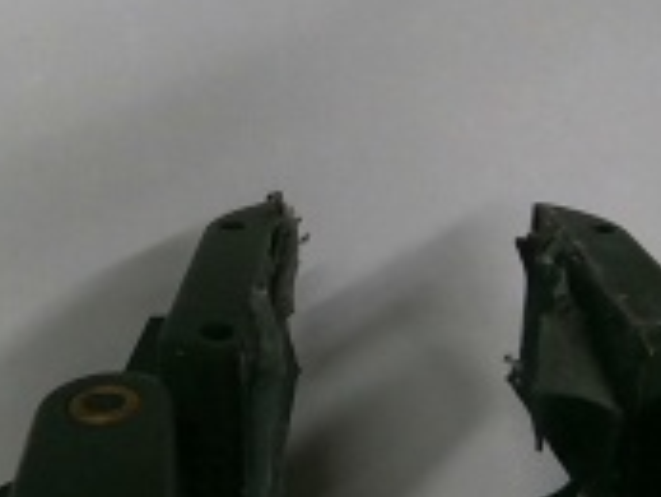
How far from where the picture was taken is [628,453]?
0.075 metres

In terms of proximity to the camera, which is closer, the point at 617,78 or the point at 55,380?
the point at 55,380

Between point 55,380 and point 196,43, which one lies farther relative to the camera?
point 196,43

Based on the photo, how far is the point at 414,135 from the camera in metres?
0.127

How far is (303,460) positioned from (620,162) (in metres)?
0.070

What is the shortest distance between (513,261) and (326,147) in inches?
1.28

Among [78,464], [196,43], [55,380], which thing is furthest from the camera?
[196,43]

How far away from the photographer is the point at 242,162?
0.120 meters

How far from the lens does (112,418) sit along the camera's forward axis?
0.068 m

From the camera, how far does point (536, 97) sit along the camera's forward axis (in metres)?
0.134

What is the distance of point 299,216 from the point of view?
11.8cm

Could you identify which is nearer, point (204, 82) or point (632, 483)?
point (632, 483)

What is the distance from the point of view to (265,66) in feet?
0.414

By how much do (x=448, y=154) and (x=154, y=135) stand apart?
44 millimetres

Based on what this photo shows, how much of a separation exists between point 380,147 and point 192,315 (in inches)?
2.25

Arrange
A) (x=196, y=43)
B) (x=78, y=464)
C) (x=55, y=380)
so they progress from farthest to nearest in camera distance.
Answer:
1. (x=196, y=43)
2. (x=55, y=380)
3. (x=78, y=464)

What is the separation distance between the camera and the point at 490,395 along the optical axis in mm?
114

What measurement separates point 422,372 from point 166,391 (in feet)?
0.166

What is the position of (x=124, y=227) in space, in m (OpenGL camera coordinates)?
(-0.028, 0.003, -0.112)

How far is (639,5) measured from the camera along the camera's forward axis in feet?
0.480

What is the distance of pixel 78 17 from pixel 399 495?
82 mm

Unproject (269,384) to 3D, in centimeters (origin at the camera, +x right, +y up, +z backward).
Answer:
(-0.6, -1.3, -7.8)

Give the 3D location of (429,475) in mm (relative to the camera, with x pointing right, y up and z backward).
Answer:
(13, -30, -109)
